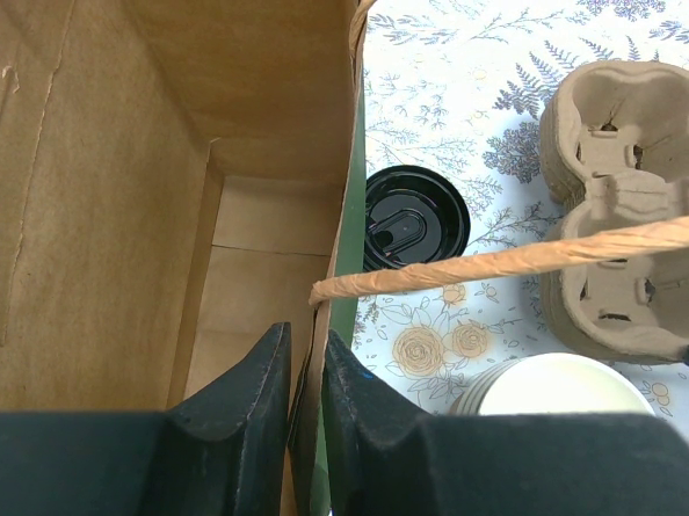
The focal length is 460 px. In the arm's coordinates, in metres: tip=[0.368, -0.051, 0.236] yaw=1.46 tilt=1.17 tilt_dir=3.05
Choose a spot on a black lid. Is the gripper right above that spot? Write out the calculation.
Black lid: at (416, 211)
Where the gripper would land: (321, 385)
Gap right in the image ~ 0.075 m
Gap up in the image ~ 0.130 m
Image right, in the arm's axes = (cos(yaw), sin(yaw)) = (cos(1.46), sin(1.46)) = (0.111, 0.994)
Image up, in the arm's axes = (-sin(yaw), cos(yaw)) = (-0.994, 0.111)
Move = gap right * image right + gap up * image up = 0.075 * (0.111, 0.994) + 0.130 * (-0.994, 0.111) = (-0.121, 0.089) m
Goal = tip + move = (0.368, -0.051) + (-0.121, 0.089) = (0.247, 0.038) m
Distance to move = sqrt((-0.121)**2 + 0.089**2) = 0.150 m
Lined up (within 0.02 m)? 0.150 >= 0.02, so no
